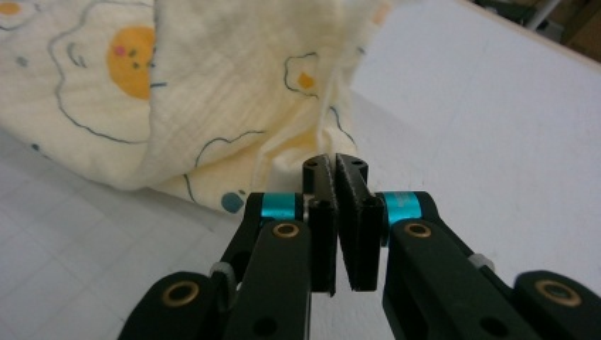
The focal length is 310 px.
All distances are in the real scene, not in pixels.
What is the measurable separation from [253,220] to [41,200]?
120 mm

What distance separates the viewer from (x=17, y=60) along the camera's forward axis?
0.168 m

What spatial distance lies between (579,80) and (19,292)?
429mm

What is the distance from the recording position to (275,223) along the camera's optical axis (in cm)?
7.2

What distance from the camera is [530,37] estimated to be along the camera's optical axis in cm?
32.6

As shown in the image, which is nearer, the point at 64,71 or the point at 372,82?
the point at 64,71

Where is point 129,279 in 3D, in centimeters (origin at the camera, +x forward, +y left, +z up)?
(12.6, 7.0, -4.5)

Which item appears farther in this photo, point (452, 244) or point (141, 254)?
point (141, 254)

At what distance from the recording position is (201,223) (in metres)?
0.144

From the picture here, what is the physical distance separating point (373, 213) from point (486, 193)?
148 mm

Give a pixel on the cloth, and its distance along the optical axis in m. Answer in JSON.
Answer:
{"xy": [211, 91], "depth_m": 0.133}

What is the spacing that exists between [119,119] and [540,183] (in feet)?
0.836

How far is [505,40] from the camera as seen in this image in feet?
1.003

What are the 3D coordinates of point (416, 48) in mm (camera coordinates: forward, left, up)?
(265, -100, 104)

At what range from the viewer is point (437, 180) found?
187 mm

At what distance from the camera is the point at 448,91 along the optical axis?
240 mm

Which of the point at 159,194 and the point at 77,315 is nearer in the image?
the point at 77,315

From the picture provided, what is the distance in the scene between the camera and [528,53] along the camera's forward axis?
0.299 meters
